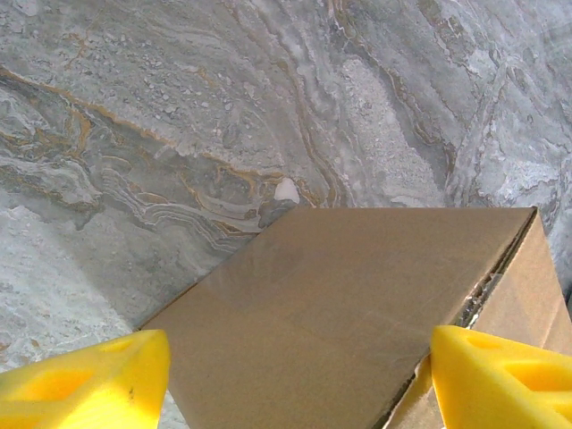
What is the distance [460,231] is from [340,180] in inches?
6.32

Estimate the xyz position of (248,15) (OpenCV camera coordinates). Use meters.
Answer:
(-0.029, -0.138, 0.240)

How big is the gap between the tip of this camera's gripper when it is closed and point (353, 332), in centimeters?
2.6

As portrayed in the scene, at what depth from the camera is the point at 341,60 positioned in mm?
283

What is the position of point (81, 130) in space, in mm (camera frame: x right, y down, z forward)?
(-114, -47, 190)

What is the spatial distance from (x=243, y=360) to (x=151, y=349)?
0.151ft

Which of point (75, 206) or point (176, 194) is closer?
point (75, 206)

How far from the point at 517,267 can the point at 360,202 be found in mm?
188

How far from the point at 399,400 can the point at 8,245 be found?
19.4 centimetres

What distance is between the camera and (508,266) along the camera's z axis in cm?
10.9

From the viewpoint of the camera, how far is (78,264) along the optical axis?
0.191 metres

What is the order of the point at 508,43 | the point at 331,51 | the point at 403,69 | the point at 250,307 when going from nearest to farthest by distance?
1. the point at 250,307
2. the point at 331,51
3. the point at 403,69
4. the point at 508,43

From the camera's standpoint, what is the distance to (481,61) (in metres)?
0.386

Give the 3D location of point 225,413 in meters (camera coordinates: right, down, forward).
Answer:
(-0.019, 0.059, 0.103)

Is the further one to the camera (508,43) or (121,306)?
(508,43)

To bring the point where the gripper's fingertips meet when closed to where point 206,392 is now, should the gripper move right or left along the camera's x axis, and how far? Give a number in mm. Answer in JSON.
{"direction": "left", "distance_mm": 29}

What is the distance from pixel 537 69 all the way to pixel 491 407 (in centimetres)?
53.2

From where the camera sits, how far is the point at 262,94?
0.811ft

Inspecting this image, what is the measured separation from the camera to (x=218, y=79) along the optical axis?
0.230m

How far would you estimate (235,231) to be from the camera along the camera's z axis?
0.784 feet

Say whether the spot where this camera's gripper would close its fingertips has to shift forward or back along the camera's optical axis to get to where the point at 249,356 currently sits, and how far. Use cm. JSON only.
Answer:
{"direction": "forward", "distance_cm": 3.0}

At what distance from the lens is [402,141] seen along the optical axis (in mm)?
323

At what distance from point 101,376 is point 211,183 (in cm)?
17.2

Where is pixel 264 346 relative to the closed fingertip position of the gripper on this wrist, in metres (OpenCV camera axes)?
(-0.010, 0.012, 0.031)

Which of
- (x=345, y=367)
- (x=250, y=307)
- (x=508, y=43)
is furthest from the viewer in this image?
(x=508, y=43)

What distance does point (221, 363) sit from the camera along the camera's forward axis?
12.7 cm

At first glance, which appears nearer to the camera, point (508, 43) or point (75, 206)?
point (75, 206)
